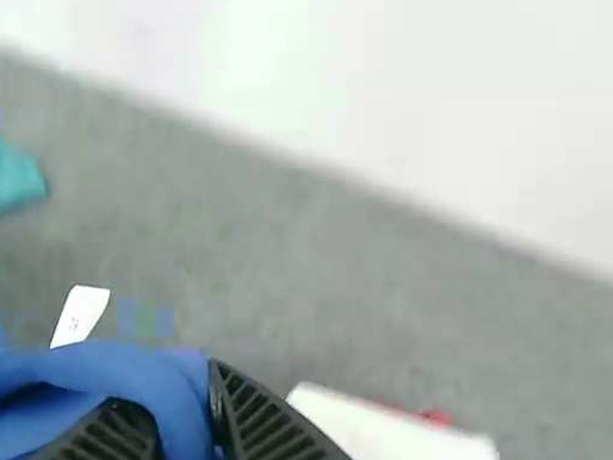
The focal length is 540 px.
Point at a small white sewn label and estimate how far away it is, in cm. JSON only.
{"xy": [86, 303], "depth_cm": 38.4}
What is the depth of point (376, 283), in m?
0.47
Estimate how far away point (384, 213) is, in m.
0.51
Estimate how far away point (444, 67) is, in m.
0.41
